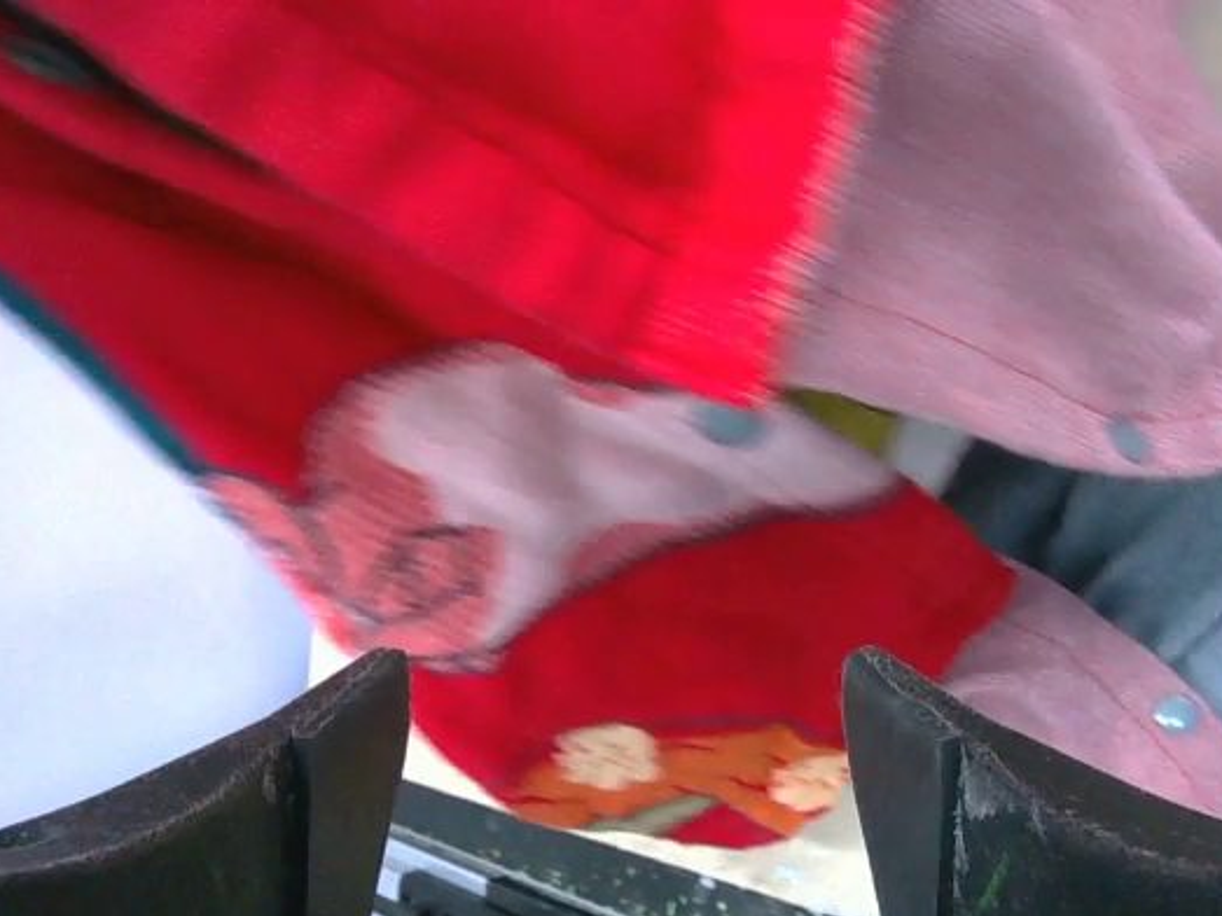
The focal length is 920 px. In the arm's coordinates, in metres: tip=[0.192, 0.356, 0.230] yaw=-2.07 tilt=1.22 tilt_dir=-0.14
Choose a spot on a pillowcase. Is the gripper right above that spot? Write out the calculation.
Pillowcase: pixel (571, 141)
Where the gripper would land: (1038, 699)
Error right in the picture ≈ 0.014 m (measured parallel to the ground, though from here the point appears left of the landing spot)
Error up in the picture ≈ 0.076 m
Picture right, in the arm's axes = (cos(yaw), sin(yaw)) = (cos(-2.07), sin(-2.07)) = (-0.479, -0.878)
Picture up, in the arm's axes = (-sin(yaw), cos(yaw)) = (0.878, -0.479)
Move = error right × picture right + error up × picture up = 0.014 × (-0.479, -0.878) + 0.076 × (0.878, -0.479) = (0.060, -0.049) m
Goal = tip + move = (0.192, 0.356) + (0.060, -0.049) = (0.252, 0.307) m
Distance to move = √(0.060² + (-0.049)²) = 0.077 m
Lined up (within 0.02 m)? 0.077 ≥ 0.02, so no
